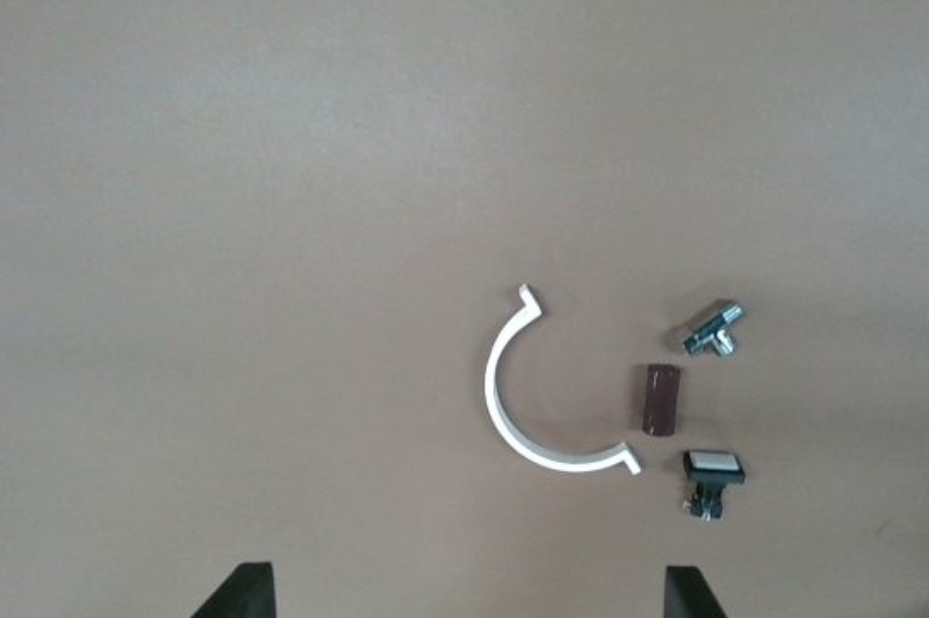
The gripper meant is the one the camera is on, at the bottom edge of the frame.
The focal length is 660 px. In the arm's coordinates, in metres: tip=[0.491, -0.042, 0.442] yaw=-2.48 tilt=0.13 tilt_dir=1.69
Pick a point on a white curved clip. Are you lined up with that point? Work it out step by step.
White curved clip: pixel (526, 448)
Spot straight below the gripper: (532, 324)
Error right in the picture: about -0.006 m
Error up in the picture: about -0.112 m
Picture right, in the arm's axes = (cos(yaw), sin(yaw)) = (cos(-2.48), sin(-2.48)) = (-0.789, -0.614)
Picture up, in the arm's axes = (-sin(yaw), cos(yaw)) = (0.614, -0.789)
Move = error right * picture right + error up * picture up = -0.006 * (-0.789, -0.614) + (-0.112) * (0.614, -0.789) = (-0.064, 0.092) m
Goal = tip + move = (0.491, -0.042) + (-0.064, 0.092) = (0.427, 0.050) m
Length of the move = sqrt((-0.064)^2 + 0.092^2) = 0.112 m
Lined up (within 0.02 m)? 0.112 >= 0.02, so no
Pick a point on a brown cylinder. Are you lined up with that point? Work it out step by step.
Brown cylinder: pixel (663, 376)
Spot straight below the gripper: (532, 324)
Error right in the picture: about 0.114 m
Error up in the picture: about -0.043 m
Picture right, in the arm's axes = (cos(yaw), sin(yaw)) = (cos(-2.48), sin(-2.48)) = (-0.789, -0.614)
Picture up, in the arm's axes = (-sin(yaw), cos(yaw)) = (0.614, -0.789)
Move = error right * picture right + error up * picture up = 0.114 * (-0.789, -0.614) + (-0.043) * (0.614, -0.789) = (-0.116, -0.036) m
Goal = tip + move = (0.491, -0.042) + (-0.116, -0.036) = (0.375, -0.078) m
Length of the move = sqrt((-0.116)^2 + (-0.036)^2) = 0.121 m
Lined up (within 0.02 m)? 0.121 >= 0.02, so no
